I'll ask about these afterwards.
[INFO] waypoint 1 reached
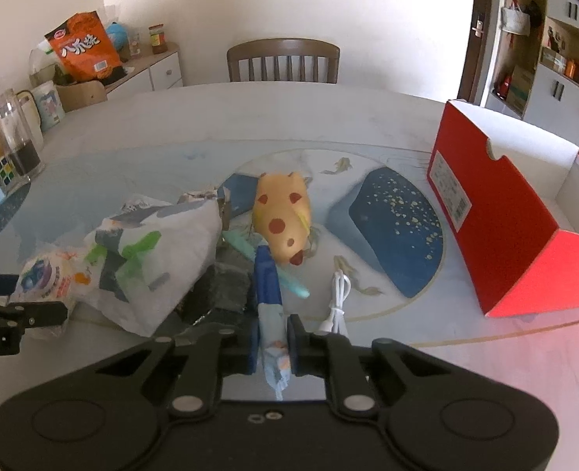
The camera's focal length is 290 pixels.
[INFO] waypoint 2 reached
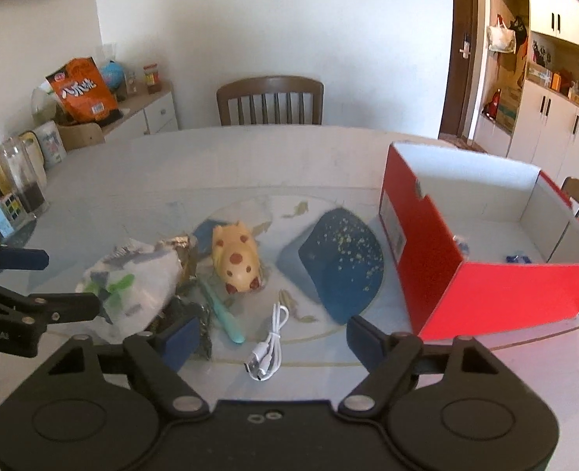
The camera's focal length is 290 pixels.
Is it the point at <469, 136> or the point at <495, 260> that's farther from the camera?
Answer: The point at <469, 136>, by depth.
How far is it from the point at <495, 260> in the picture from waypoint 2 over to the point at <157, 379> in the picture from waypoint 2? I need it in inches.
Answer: Estimated: 16.4 inches.
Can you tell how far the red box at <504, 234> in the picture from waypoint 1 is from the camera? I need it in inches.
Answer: It's roughly 7.4 inches from the lens.
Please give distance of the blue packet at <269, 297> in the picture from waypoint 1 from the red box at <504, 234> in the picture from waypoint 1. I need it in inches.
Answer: That's roughly 7.6 inches.
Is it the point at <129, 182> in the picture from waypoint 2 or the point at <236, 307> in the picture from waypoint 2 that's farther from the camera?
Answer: I think the point at <129, 182> in the picture from waypoint 2.
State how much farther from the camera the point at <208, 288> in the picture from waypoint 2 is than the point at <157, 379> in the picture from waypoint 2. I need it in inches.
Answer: That's about 9.4 inches.
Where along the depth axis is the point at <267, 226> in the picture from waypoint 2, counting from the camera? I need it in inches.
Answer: Its depth is about 15.2 inches.
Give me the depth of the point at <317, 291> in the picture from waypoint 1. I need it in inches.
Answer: That's 9.0 inches.
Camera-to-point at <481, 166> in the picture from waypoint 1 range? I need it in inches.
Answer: It's 8.7 inches away.
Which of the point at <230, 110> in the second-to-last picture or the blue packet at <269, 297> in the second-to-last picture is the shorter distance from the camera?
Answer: Going with the blue packet at <269, 297> in the second-to-last picture.
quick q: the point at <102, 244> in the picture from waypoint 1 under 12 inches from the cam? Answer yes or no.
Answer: yes
